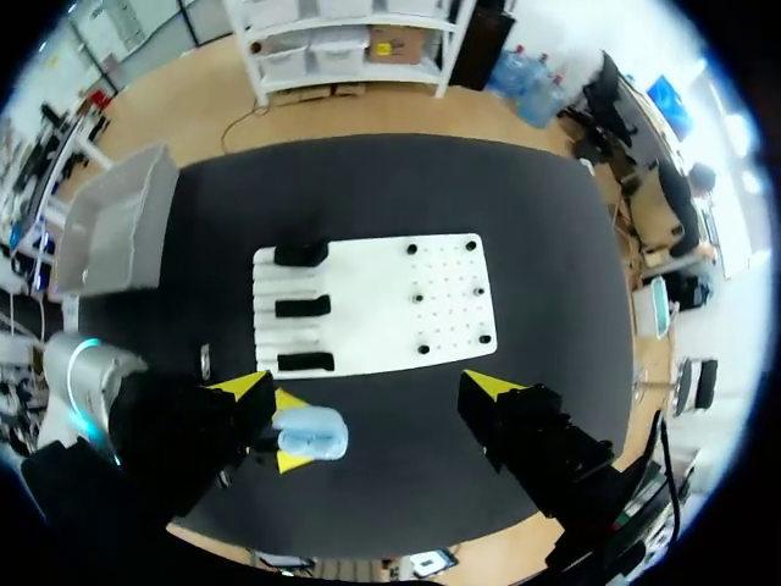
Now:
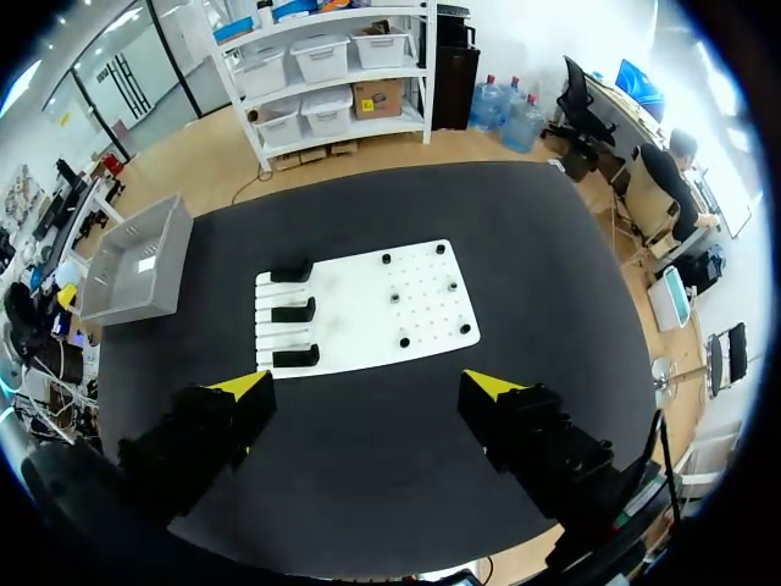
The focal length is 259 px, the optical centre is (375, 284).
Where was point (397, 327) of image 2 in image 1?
[416, 331]
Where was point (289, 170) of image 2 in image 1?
[288, 106]
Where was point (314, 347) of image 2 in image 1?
[325, 352]
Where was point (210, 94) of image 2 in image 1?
[212, 23]
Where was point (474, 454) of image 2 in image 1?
[474, 455]
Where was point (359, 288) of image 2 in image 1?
[378, 281]
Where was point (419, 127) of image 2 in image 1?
[434, 80]
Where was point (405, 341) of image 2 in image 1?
[425, 348]
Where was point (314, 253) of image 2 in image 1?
[326, 229]
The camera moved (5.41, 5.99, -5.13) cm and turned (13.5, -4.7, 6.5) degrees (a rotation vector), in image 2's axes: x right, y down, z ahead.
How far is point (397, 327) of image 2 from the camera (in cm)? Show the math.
In image 1: (416, 331)
Lens distortion: small
Without the rotation = (416, 331) rotated by (-13.5, 4.7, -6.5) degrees = (451, 393)
Parallax in y = 393 − 327 = 66 px
Pixels from centre = 393 − 284 = 109 px
Depth = (focal length × move down − pixels from centre × move ahead) / parallax = (259 × 5.99 − 109 × (-5.13)) / 66 = (1551.41 − (-559.17)) / 66 = 2110.58 / 66 = 32.0 cm
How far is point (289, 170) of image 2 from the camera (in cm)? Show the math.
In image 1: (288, 106)
Lens distortion: too large to triangulate
Depth ≈ 161.0 cm
